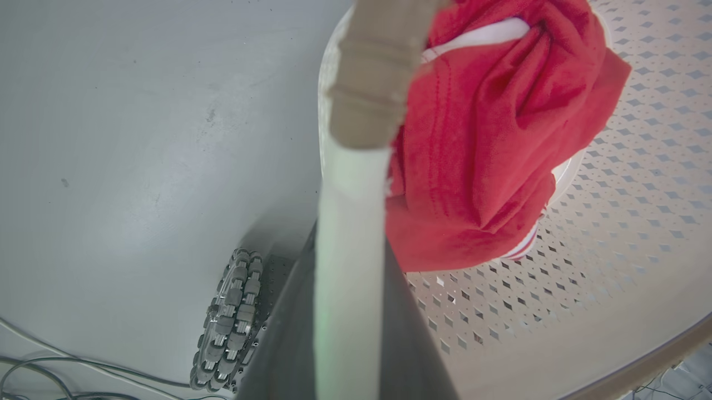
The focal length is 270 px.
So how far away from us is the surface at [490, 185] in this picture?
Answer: It's 123 millimeters away.
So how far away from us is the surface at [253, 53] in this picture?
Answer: It's 365 millimeters away.
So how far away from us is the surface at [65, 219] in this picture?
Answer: It's 393 millimeters away.
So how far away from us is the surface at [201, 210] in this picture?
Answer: It's 429 millimeters away.
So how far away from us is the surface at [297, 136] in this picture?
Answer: It's 418 millimeters away.
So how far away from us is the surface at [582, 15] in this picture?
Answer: It's 120 millimeters away.
